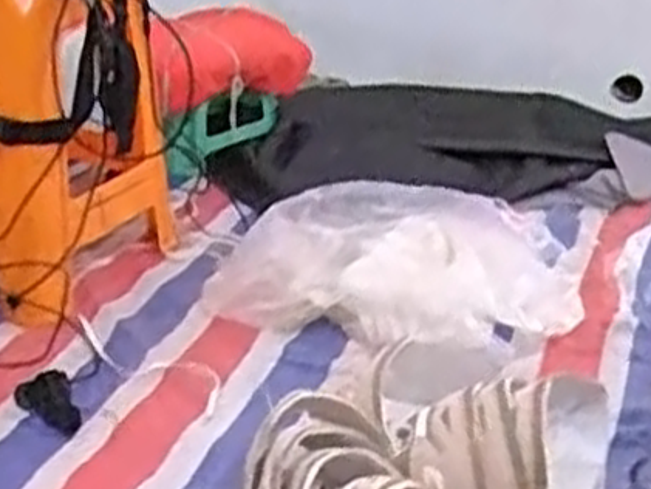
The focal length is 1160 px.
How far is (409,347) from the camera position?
4.787 ft

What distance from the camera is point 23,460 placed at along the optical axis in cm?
145.3

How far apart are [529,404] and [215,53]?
1.15 metres

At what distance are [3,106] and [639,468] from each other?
42.38 inches

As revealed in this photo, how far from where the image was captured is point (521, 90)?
252.5 cm

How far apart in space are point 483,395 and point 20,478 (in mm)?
590

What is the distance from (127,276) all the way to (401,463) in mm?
840

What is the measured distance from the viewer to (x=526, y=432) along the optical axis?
1246 mm

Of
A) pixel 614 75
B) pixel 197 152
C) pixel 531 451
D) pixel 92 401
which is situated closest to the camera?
pixel 531 451

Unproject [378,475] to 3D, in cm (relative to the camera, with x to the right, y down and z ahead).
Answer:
(5.1, 22.3, 112.2)

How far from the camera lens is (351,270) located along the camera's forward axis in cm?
170.5

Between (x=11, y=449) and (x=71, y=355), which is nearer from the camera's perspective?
(x=11, y=449)

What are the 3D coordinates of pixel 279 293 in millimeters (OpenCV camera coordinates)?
(-70, 73, 1740)

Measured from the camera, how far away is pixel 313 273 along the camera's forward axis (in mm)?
1743

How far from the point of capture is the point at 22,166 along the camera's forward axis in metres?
1.72

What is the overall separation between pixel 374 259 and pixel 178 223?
596mm

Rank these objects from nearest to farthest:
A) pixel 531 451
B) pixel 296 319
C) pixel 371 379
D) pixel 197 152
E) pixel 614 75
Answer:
pixel 531 451 → pixel 371 379 → pixel 296 319 → pixel 197 152 → pixel 614 75

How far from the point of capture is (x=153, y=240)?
6.736 ft

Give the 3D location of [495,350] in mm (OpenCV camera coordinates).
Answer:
(240, 151, 1668)

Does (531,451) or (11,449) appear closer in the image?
(531,451)

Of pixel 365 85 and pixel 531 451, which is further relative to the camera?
pixel 365 85

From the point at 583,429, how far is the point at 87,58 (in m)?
0.83

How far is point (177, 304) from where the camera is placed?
1.83 meters
